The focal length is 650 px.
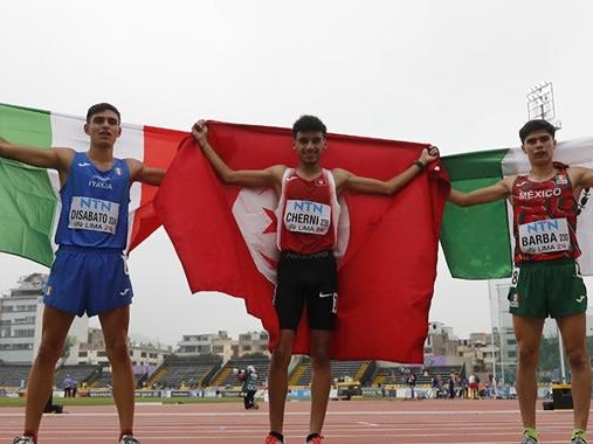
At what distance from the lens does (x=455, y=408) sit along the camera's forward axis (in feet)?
57.2

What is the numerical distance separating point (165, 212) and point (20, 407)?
1947 cm

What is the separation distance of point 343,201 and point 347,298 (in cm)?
74

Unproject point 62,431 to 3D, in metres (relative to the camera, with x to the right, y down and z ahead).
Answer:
(-2.76, 2.47, 7.79)

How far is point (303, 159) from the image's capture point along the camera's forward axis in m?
4.50

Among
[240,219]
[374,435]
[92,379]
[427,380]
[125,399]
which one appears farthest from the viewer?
[92,379]

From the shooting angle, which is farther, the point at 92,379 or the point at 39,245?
the point at 92,379

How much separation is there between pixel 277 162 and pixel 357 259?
0.99 metres

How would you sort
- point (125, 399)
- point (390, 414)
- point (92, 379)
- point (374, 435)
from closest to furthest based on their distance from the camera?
1. point (125, 399)
2. point (374, 435)
3. point (390, 414)
4. point (92, 379)

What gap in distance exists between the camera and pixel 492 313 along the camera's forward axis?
2267 centimetres

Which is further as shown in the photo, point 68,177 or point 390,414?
point 390,414

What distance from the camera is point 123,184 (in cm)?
437

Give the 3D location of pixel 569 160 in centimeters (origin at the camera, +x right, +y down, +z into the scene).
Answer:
(229, -52, 543)

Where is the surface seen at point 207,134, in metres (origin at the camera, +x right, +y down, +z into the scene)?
(-0.68, -0.66, 5.01)

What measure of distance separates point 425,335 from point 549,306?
89cm

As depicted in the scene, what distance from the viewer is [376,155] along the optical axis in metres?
5.37

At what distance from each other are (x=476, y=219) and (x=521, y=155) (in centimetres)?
67

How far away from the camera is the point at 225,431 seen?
761 cm

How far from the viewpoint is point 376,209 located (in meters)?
5.09

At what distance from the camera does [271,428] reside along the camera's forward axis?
13.6 ft

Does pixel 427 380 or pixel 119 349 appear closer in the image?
pixel 119 349

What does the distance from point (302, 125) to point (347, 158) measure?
3.12 ft

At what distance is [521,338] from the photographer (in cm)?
458
